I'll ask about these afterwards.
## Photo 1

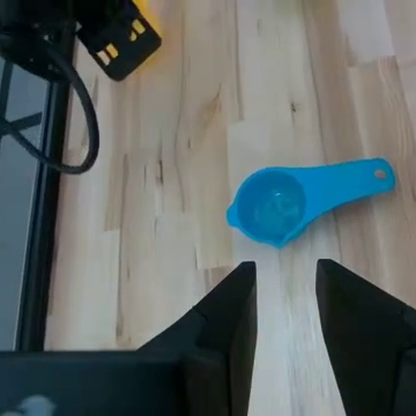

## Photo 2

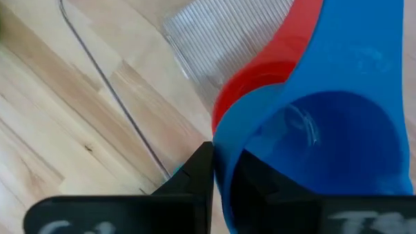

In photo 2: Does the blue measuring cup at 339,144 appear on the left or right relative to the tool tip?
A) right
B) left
A
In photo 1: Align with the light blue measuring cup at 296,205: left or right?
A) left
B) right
B
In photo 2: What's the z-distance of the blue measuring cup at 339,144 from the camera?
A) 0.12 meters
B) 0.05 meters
A
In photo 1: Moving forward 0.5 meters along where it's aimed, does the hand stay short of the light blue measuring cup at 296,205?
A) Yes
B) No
B
